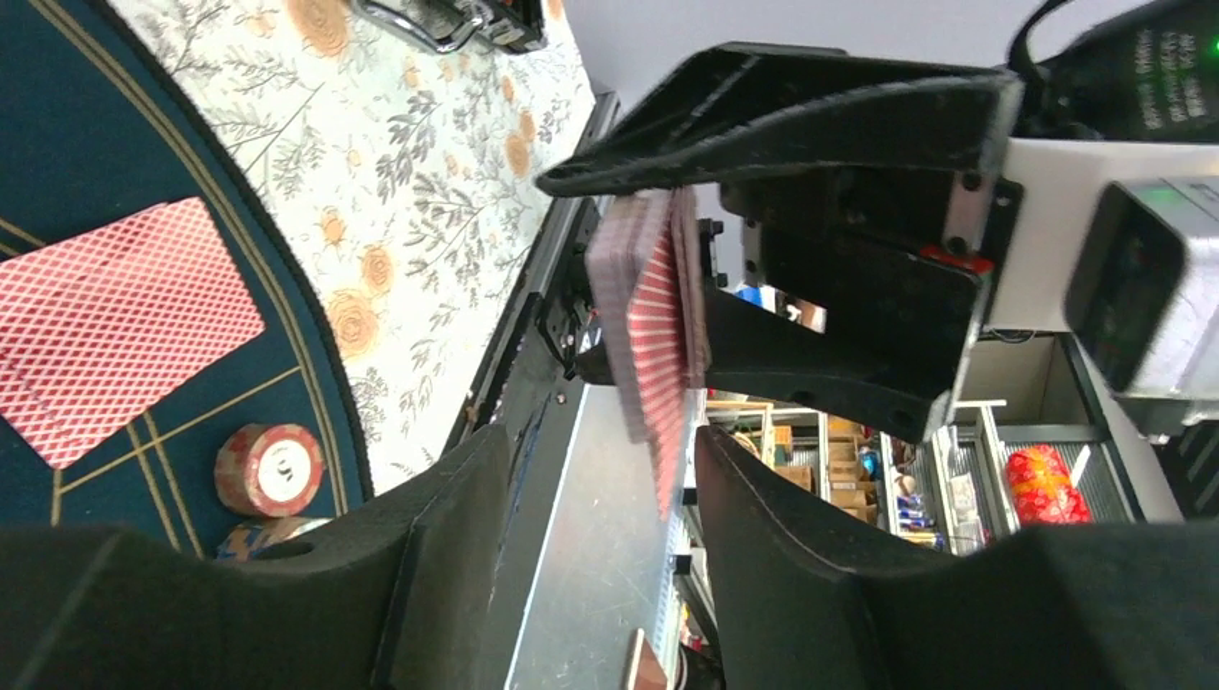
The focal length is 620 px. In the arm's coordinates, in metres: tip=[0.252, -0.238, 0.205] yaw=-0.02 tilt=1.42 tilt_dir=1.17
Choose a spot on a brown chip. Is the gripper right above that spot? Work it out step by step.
Brown chip: at (269, 466)
Where the gripper would land: (103, 459)
Offset right in the image ≈ 0.056 m
Offset up in the image ≈ 0.003 m
Image right, in the arm's axes = (cos(yaw), sin(yaw)) = (cos(-0.02), sin(-0.02)) = (1.000, -0.020)
Image up, in the arm's axes = (-sin(yaw), cos(yaw)) = (0.020, 1.000)
Move = offset right × image right + offset up × image up = 0.056 × (1.000, -0.020) + 0.003 × (0.020, 1.000) = (0.056, 0.002) m
New position = tip + move = (0.252, -0.238) + (0.056, 0.002) = (0.308, -0.236) m
Length of the move = √(0.056² + 0.002²) = 0.056 m
Lined up (within 0.02 m)? 0.056 ≥ 0.02, so no
